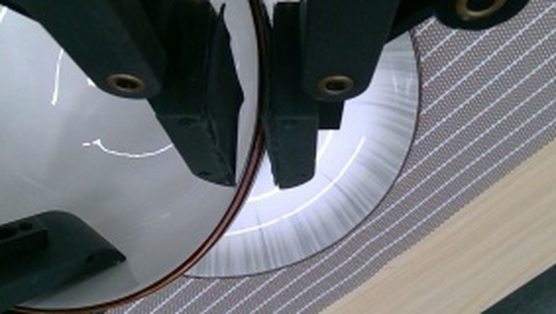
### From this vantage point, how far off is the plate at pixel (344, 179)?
231 millimeters.

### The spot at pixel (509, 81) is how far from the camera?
233 millimeters.

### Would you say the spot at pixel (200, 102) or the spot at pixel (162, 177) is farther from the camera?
The spot at pixel (162, 177).

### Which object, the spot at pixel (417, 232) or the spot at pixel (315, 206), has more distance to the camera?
The spot at pixel (417, 232).

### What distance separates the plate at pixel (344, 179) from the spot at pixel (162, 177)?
117 millimeters.

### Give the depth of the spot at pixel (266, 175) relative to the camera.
231 millimeters.

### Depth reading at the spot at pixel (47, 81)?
152 millimeters.

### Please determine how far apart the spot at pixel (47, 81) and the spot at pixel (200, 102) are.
104 millimeters.

